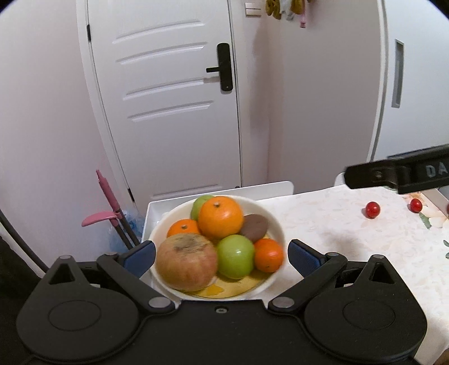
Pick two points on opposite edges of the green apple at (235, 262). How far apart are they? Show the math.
Physical size ≈ 5.6 cm
Endpoints: (234, 234), (237, 279)
Size in the image = √((237 - 234)² + (279 - 234)²) = 45 px
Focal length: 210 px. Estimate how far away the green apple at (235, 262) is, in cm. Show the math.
Distance from the camera = focal length · physical size / size in the image = 210 · 5.6 / 45 = 26.1 cm
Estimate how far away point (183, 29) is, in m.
0.816
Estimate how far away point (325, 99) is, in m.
0.605
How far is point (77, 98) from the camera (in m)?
0.780
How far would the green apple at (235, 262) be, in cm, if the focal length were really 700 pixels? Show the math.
Distance from the camera = focal length · physical size / size in the image = 700 · 5.6 / 45 = 87.1 cm
